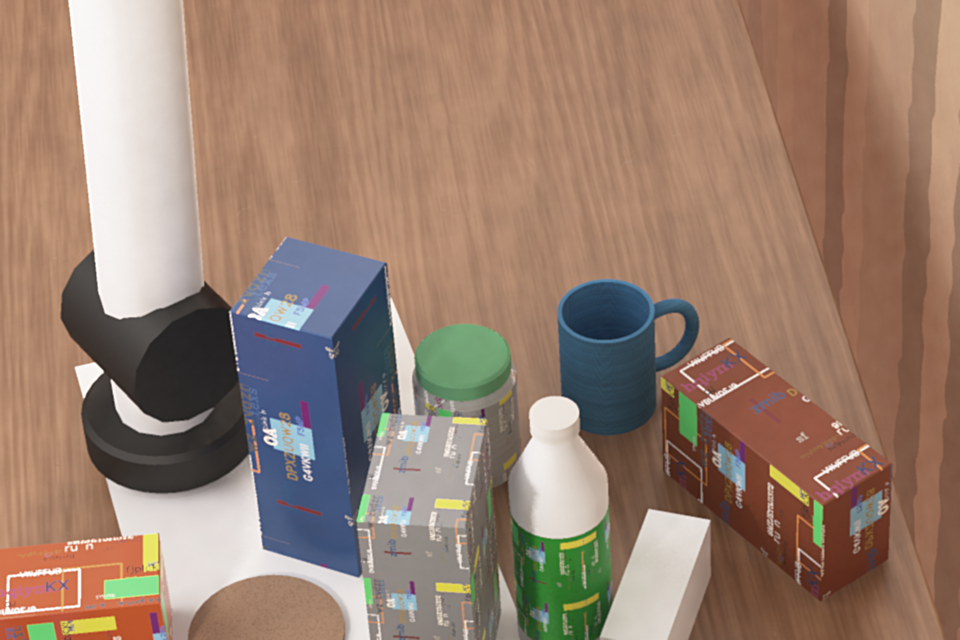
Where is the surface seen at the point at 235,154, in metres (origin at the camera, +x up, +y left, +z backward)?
(0.126, 0.187, -2.478)

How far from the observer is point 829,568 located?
2081 mm

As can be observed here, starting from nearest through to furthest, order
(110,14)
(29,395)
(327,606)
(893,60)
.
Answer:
(110,14) < (327,606) < (29,395) < (893,60)

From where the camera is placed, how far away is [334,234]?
2400 mm

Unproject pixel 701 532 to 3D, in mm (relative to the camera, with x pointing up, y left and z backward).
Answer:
(-136, -142, -2077)

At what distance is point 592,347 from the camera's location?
7.124 feet

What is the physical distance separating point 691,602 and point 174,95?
1.504 ft

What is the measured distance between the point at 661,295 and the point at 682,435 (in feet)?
0.67

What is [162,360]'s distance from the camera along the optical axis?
2.13 metres

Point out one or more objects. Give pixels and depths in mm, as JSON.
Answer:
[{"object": "jar", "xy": [471, 387], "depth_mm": 2121}, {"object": "box", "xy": [430, 531], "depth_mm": 1928}]

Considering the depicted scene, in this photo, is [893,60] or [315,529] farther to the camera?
[893,60]

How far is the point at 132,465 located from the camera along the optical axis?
218.5 centimetres

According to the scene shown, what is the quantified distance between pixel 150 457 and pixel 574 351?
294 mm

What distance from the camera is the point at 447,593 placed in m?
1.96

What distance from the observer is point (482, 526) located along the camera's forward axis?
1994 mm

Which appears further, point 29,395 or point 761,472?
point 29,395

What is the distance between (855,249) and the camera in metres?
2.83

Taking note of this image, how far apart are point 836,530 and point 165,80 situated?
20.07 inches
